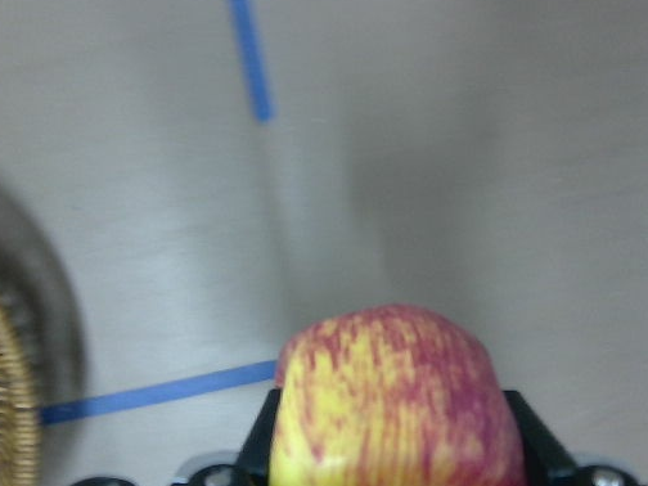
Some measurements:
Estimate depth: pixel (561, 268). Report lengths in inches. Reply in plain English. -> The depth of pixel (561, 268) is 11.5 inches.
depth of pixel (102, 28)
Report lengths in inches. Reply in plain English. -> In camera coordinates, pixel (102, 28) has a depth of 10.9 inches.
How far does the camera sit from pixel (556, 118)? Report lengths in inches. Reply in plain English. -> The depth of pixel (556, 118) is 10.8 inches.
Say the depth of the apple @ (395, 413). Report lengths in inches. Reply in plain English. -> Measured from the camera, the apple @ (395, 413) is 4.4 inches away.
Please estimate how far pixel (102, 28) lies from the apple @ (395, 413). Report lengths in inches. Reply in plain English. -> The apple @ (395, 413) lies at a distance from pixel (102, 28) of about 9.4 inches.
